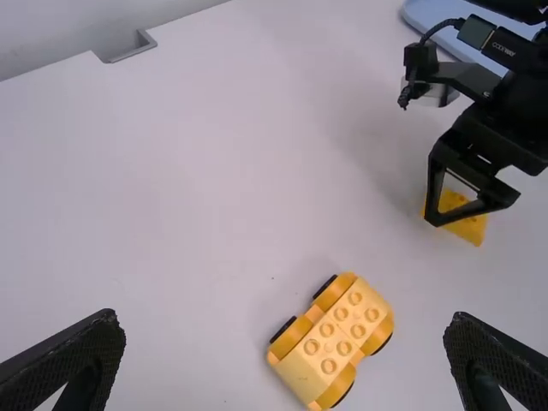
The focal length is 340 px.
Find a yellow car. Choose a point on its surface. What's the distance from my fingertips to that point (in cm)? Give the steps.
Where the fingertips would meet: at (283, 330), depth ≈ 9.5 cm
Yellow car: at (317, 351), depth ≈ 21.5 cm
Forward = object depth - fingertip depth = 21.5 - 9.5 = 12.0 cm
Right of the fingertips ≈ 2.3 cm
Down from the fingertips ≈ 5.8 cm
Total distance = √(forward² + right² + down²) = √(12.0² + 2.3² + 5.8²) = 13.5 cm
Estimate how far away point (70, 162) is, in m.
0.296
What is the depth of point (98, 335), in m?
0.083
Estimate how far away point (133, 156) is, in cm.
31.0
